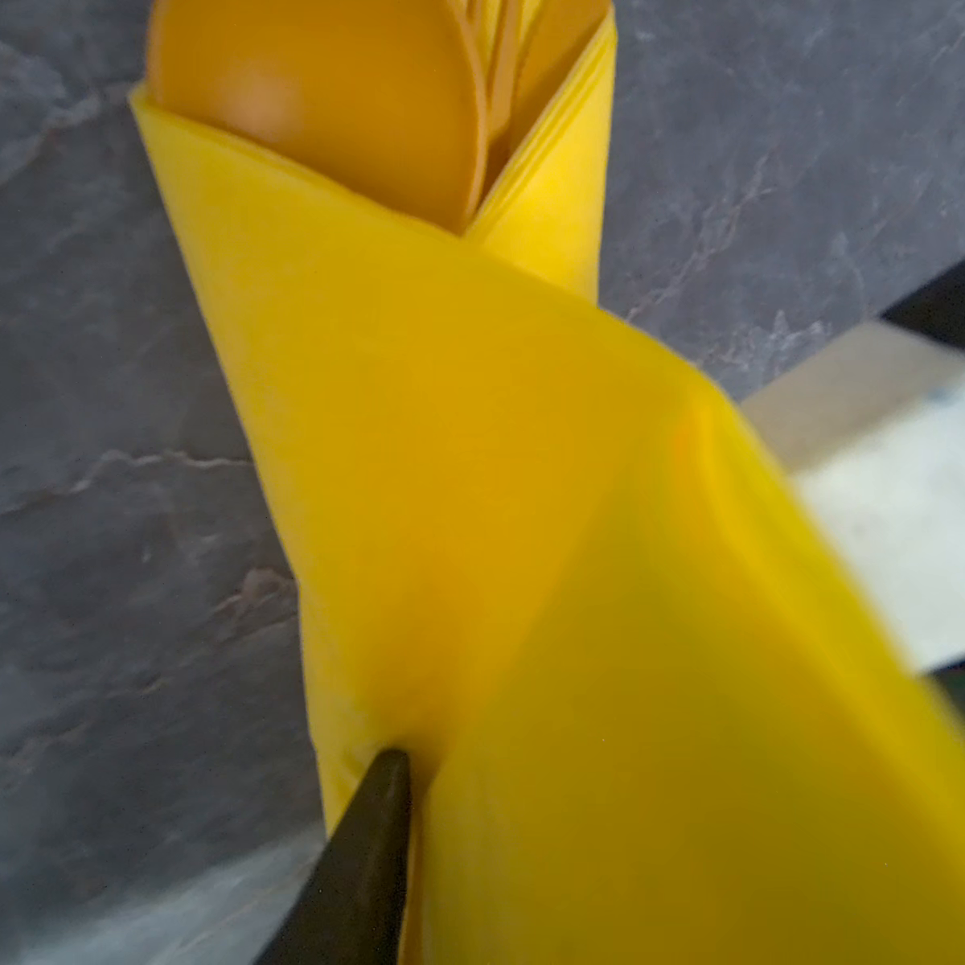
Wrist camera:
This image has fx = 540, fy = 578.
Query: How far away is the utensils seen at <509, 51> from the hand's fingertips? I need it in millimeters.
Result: 112mm
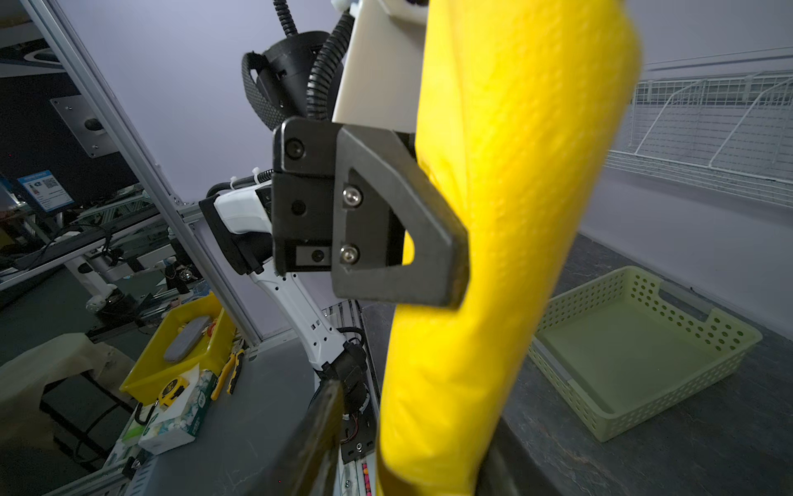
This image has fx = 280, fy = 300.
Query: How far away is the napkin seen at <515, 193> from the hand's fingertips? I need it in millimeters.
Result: 78mm
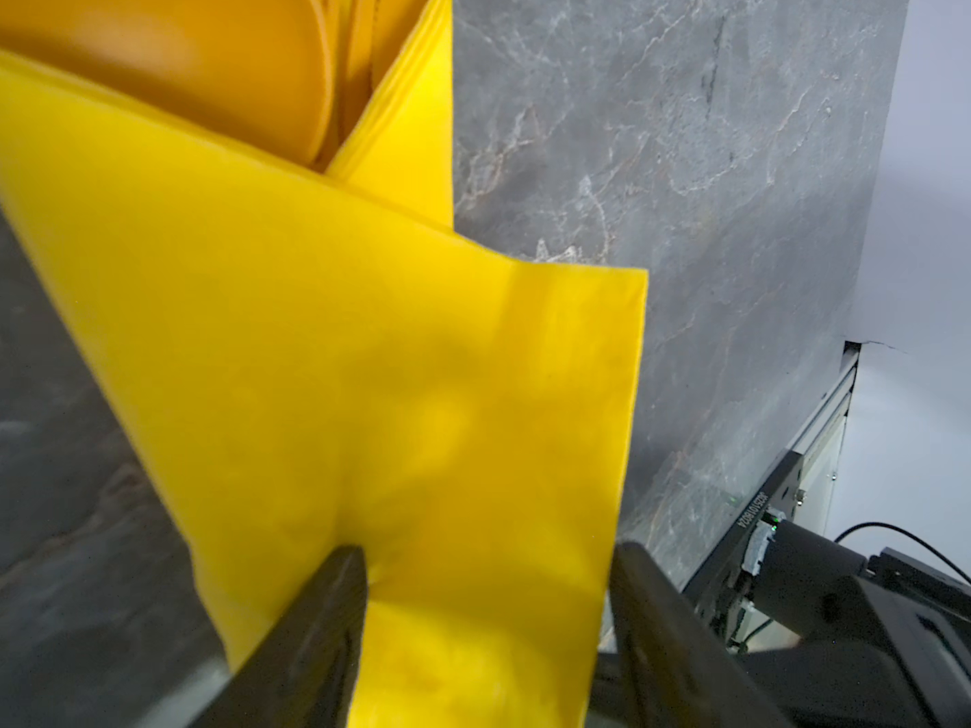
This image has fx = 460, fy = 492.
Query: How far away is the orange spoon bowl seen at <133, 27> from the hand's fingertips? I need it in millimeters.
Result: 103mm
